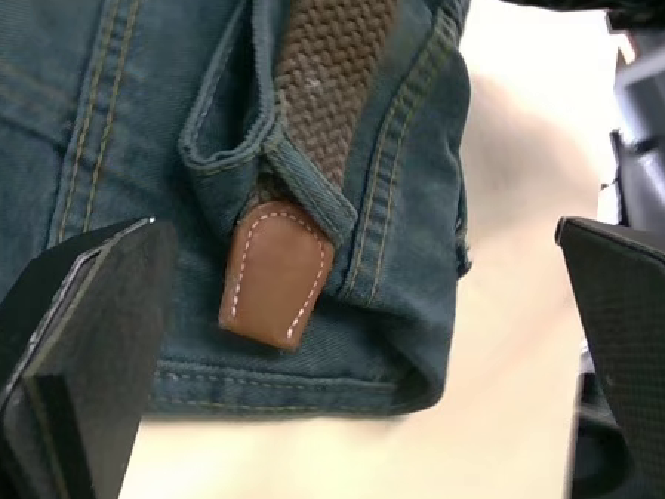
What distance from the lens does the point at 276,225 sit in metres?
0.18

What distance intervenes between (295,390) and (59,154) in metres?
0.10

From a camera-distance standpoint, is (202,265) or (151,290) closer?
(151,290)

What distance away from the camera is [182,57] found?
0.20m

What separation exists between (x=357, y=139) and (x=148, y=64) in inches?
3.15

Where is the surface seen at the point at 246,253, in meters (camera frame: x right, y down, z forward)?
(-0.026, 0.001, 0.175)

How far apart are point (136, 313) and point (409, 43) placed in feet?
0.64

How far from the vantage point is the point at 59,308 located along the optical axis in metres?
0.07

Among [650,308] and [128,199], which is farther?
[128,199]

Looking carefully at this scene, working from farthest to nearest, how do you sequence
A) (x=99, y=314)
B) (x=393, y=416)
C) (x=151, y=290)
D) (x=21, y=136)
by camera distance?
(x=393, y=416), (x=21, y=136), (x=151, y=290), (x=99, y=314)

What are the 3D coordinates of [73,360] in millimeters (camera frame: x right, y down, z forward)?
(-27, 12, 62)

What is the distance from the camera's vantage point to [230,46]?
0.20 metres

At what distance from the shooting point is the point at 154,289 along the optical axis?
0.09m

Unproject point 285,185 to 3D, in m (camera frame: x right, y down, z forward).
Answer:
(-0.015, -0.020, 0.180)

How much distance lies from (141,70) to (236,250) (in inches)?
2.74

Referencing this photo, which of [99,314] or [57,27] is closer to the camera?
[99,314]

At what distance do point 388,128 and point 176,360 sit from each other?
12.2cm

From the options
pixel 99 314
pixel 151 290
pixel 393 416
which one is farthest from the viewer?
pixel 393 416

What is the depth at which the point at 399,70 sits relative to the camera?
23.9 cm

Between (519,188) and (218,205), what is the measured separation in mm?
222

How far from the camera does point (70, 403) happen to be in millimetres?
62

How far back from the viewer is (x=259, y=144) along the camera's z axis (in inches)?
6.80

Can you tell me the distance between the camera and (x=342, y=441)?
21.9 centimetres
